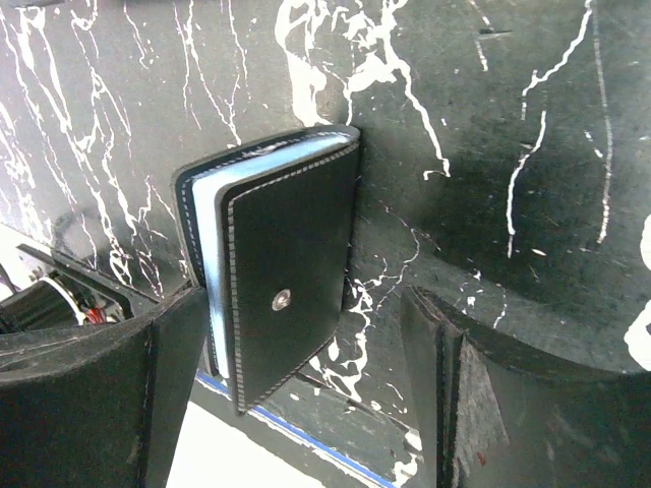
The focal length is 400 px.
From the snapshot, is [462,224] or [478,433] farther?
[462,224]

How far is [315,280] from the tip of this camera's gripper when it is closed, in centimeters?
2.5

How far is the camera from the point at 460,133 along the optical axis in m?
0.140

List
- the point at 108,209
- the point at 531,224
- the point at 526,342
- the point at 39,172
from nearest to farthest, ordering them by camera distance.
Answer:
the point at 531,224, the point at 526,342, the point at 108,209, the point at 39,172

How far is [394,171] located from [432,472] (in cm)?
10.6

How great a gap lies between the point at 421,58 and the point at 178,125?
138 mm

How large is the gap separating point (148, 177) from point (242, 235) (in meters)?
0.160

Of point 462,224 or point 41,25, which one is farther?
point 41,25

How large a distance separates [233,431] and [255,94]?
321 mm

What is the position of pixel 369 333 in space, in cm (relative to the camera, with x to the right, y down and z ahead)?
(2.3, 4.6, 21.4)

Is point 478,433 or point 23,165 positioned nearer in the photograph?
point 478,433

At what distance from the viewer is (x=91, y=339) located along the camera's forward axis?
0.302 feet

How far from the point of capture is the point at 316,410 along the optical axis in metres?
0.283

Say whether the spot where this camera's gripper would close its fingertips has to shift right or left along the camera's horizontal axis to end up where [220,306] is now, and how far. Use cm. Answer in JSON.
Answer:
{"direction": "left", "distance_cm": 2.8}

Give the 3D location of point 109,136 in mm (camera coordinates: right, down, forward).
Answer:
(-139, -71, 255)

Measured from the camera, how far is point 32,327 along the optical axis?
14.63 inches

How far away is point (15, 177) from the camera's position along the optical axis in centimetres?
36.7

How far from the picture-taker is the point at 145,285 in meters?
0.328

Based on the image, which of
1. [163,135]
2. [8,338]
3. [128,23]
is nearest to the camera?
[8,338]

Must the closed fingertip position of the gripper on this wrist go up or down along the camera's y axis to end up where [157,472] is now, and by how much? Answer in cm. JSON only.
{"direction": "down", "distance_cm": 3.9}

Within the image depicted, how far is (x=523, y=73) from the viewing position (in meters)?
0.122

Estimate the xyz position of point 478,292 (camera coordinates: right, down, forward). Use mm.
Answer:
(63, 19, 166)

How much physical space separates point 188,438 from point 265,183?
1.437 ft

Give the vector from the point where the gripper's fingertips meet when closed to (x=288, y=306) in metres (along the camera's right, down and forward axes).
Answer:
(-0.007, 0.007, 0.013)

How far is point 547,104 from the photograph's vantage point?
122 mm

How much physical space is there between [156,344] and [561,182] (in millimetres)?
131

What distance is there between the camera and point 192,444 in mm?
465
